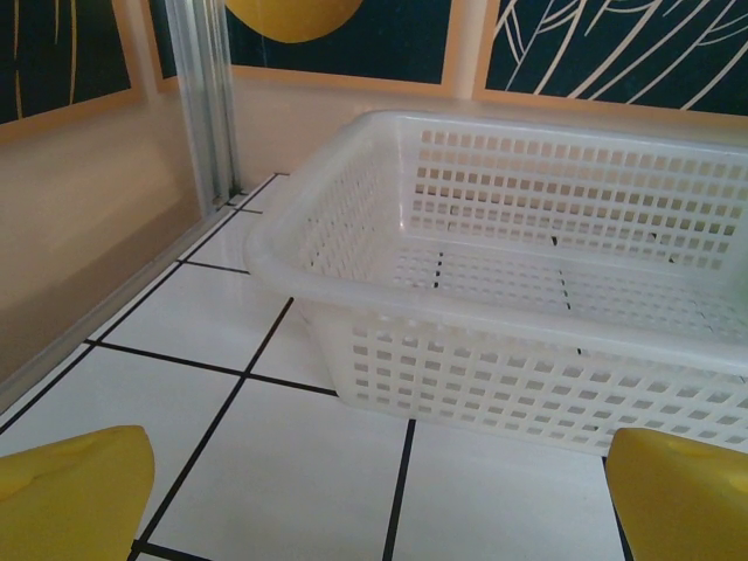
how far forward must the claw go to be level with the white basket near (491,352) Approximately 8.8 centimeters
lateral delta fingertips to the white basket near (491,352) Right: 4.7 centimeters
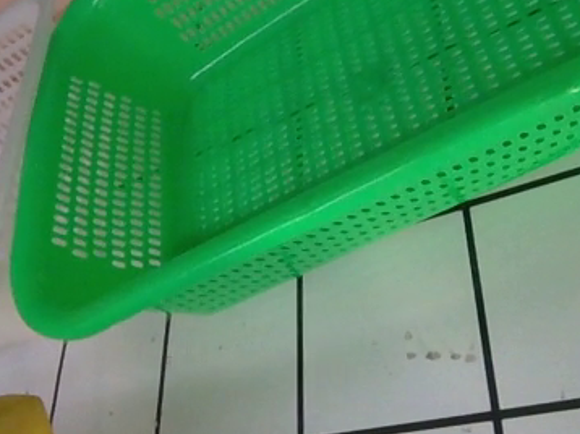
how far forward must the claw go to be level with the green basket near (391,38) Approximately 31.8 centimeters
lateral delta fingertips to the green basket Right: 2.7 centimeters
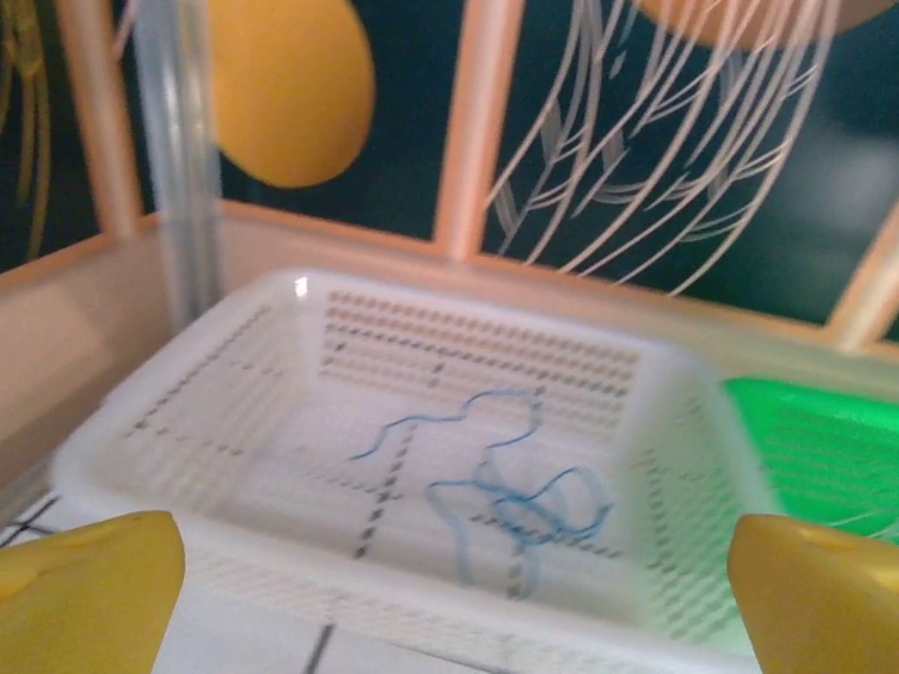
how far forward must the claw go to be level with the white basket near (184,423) Approximately 21.0 centimeters
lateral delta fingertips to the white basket Left: 16.3 centimeters
